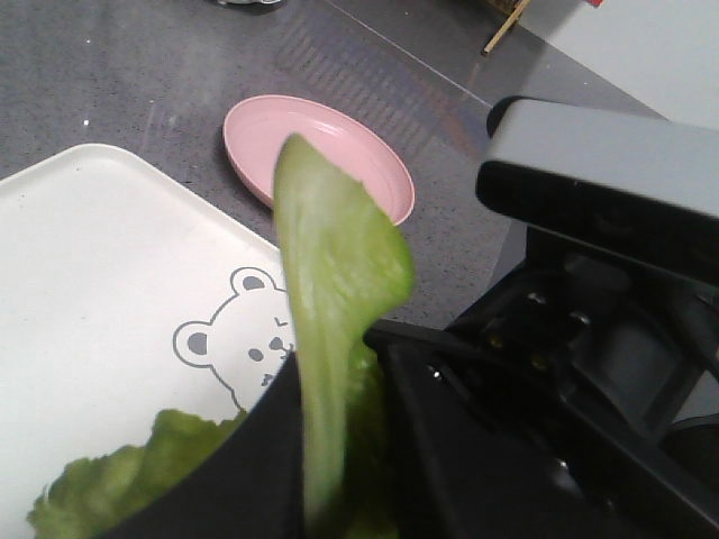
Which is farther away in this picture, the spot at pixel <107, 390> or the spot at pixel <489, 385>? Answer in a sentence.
Between the spot at pixel <107, 390> and the spot at pixel <489, 385>, the one lying at greater depth is the spot at pixel <107, 390>.
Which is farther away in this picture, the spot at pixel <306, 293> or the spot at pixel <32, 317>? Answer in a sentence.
Between the spot at pixel <306, 293> and the spot at pixel <32, 317>, the one lying at greater depth is the spot at pixel <32, 317>.
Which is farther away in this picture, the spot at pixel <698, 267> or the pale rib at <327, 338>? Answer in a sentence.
Between the spot at pixel <698, 267> and the pale rib at <327, 338>, the one lying at greater depth is the spot at pixel <698, 267>.
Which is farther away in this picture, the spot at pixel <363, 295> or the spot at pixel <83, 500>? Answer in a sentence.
Between the spot at pixel <363, 295> and the spot at pixel <83, 500>, the one lying at greater depth is the spot at pixel <83, 500>.
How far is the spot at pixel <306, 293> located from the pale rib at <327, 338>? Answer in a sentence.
The distance from the spot at pixel <306, 293> to the pale rib at <327, 338> is 0.9 cm.
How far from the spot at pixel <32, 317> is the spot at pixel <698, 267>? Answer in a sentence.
The spot at pixel <698, 267> and the spot at pixel <32, 317> sit about 33.3 cm from each other.
